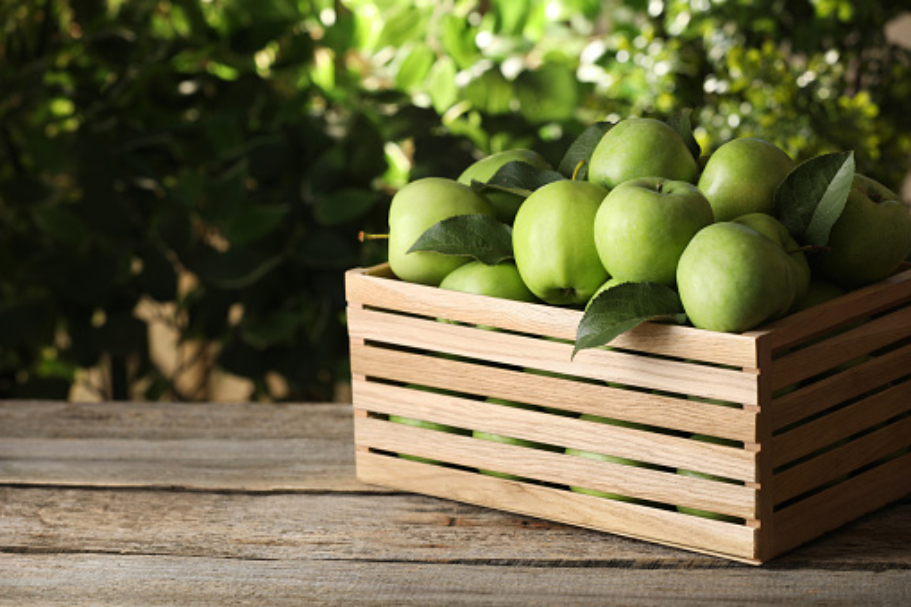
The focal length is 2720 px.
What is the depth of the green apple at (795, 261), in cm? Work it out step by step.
Edge pixels: (749, 213), (789, 311)
Actual span: about 6.5 cm
Span in the image = sqrt((789 - 749)^2 + (311 - 213)^2) = 106 px
Distance from the camera = focal length * actual span / span in the image = 2720 * 6.5 / 106 = 166.8 cm
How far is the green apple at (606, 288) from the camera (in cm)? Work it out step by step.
Edge pixels: (584, 308), (625, 281)
Actual span: about 3.0 cm
Span in the image = sqrt((625 - 584)^2 + (308 - 281)^2) = 49 px
Distance from the camera = focal length * actual span / span in the image = 2720 * 3.0 / 49 = 166.5 cm
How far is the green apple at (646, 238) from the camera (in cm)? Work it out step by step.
Edge pixels: (594, 221), (713, 221)
Actual span: about 7.3 cm
Span in the image = 713 - 594 = 119 px
Distance from the camera = focal length * actual span / span in the image = 2720 * 7.3 / 119 = 166.9 cm
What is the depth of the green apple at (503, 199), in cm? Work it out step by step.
Edge pixels: (539, 154), (490, 207)
Actual span: about 4.8 cm
Span in the image = sqrt((539 - 490)^2 + (207 - 154)^2) = 72 px
Distance from the camera = focal length * actual span / span in the image = 2720 * 4.8 / 72 = 181.3 cm
